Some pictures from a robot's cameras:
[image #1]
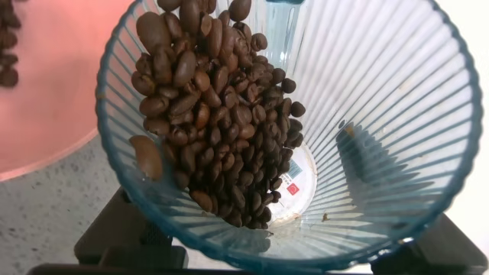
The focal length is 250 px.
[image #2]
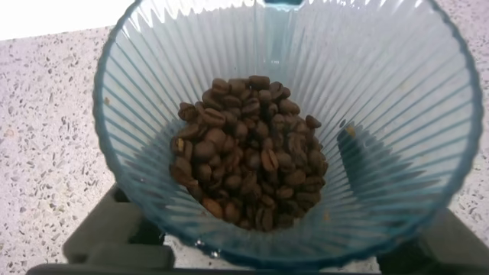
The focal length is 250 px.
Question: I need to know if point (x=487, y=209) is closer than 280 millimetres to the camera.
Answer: Yes

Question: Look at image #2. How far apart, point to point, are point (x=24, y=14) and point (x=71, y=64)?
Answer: Roughly 54 millimetres in a straight line.

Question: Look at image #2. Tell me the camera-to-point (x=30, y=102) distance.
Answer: 175 millimetres.

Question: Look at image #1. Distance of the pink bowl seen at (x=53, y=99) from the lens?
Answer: The pink bowl seen at (x=53, y=99) sits about 137 millimetres away.

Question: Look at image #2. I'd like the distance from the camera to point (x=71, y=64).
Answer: 187 millimetres.

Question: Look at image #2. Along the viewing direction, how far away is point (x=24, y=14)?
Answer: Depth: 189 millimetres.

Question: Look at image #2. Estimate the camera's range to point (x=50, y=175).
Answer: The depth is 157 millimetres.

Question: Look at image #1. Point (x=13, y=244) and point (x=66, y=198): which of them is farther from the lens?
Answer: The farther one is point (x=66, y=198).

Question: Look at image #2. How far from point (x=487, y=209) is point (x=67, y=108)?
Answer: Roughly 281 millimetres in a straight line.

